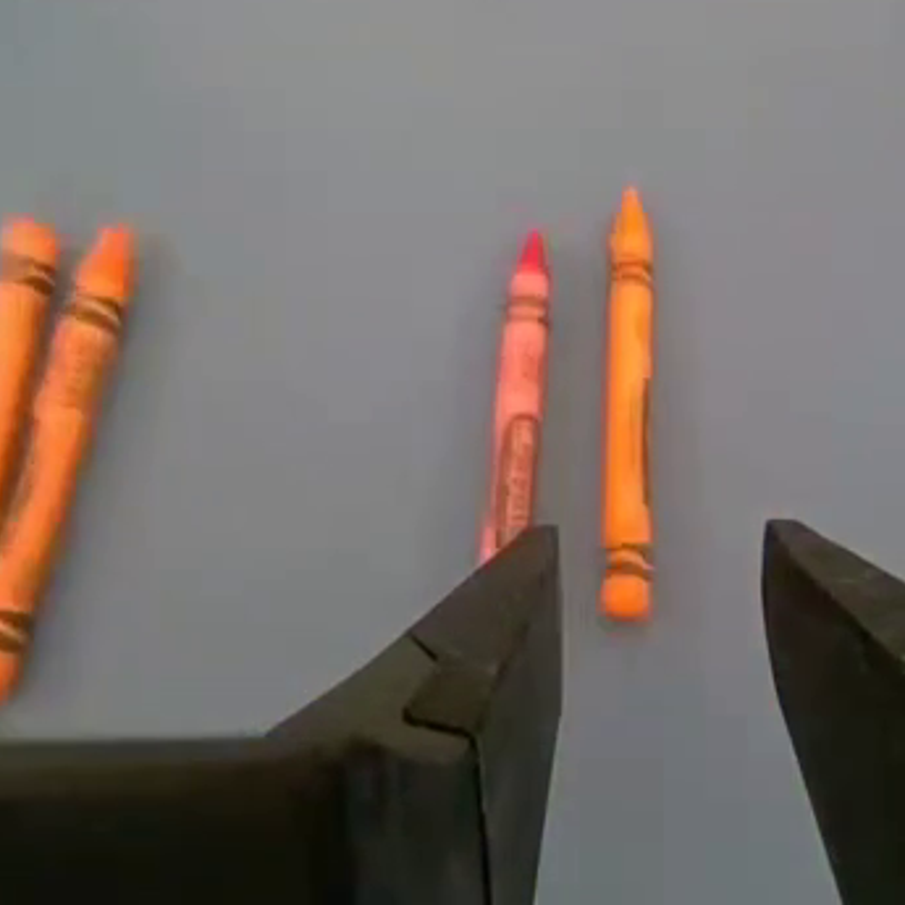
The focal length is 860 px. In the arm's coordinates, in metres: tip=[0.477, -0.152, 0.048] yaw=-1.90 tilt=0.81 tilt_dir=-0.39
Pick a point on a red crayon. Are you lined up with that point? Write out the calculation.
Red crayon: pixel (518, 410)
Where the gripper would land if lowered straight down: (616, 653)
Gap right in the image: about -0.019 m
Gap up in the image: about 0.042 m
Image right, in the arm's axes = (cos(yaw), sin(yaw)) = (cos(-1.90), sin(-1.90)) = (-0.323, -0.946)
Image up, in the arm's axes = (-sin(yaw), cos(yaw)) = (0.946, -0.323)
Move = gap right * image right + gap up * image up = -0.019 * (-0.323, -0.946) + 0.042 * (0.946, -0.323) = (0.046, 0.004) m
New position = tip + move = (0.477, -0.152) + (0.046, 0.004) = (0.523, -0.148) m
Distance to move = sqrt(0.046^2 + 0.004^2) = 0.046 m
Lined up (within 0.02 m)? 0.046 >= 0.02, so no
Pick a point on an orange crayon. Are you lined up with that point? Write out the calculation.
Orange crayon: pixel (628, 392)
Where the gripper would land if lowered straight down: (616, 653)
Gap right in the image: about 0.002 m
Gap up in the image: about 0.047 m
Image right, in the arm's axes = (cos(yaw), sin(yaw)) = (cos(-1.90), sin(-1.90)) = (-0.323, -0.946)
Image up, in the arm's axes = (-sin(yaw), cos(yaw)) = (0.946, -0.323)
Move = gap right * image right + gap up * image up = 0.002 * (-0.323, -0.946) + 0.047 * (0.946, -0.323) = (0.044, -0.017) m
New position = tip + move = (0.477, -0.152) + (0.044, -0.017) = (0.521, -0.169) m
Distance to move = sqrt(0.044^2 + (-0.017)^2) = 0.047 m
Lined up (within 0.02 m)? 0.047 >= 0.02, so no
